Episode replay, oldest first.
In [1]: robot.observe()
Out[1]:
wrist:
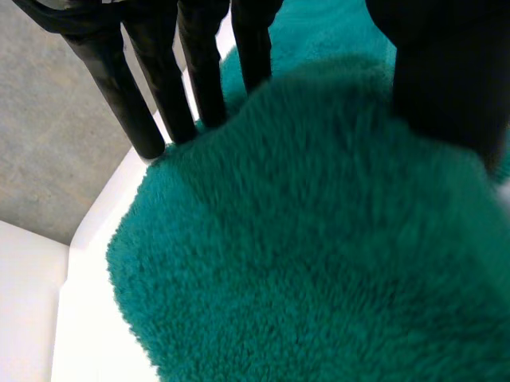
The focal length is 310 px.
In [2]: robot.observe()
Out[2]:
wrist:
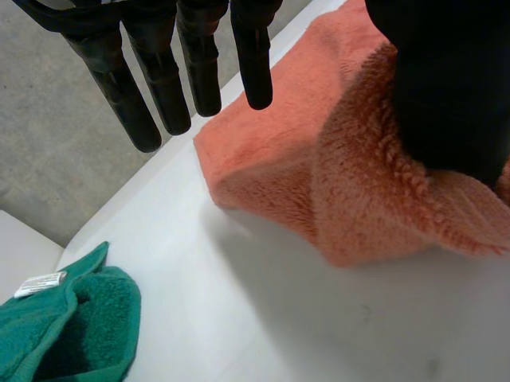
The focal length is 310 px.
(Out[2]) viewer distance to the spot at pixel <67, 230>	23.7 inches
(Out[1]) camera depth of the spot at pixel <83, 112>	20.9 inches
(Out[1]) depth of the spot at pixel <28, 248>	18.9 inches
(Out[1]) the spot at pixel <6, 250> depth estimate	17.5 inches
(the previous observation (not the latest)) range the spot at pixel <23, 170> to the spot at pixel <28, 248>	5.2 inches
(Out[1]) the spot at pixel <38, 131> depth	20.0 inches
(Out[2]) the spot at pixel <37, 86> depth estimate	20.4 inches
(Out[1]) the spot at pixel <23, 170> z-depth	20.2 inches
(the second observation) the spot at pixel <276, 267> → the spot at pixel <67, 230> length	23.3 inches
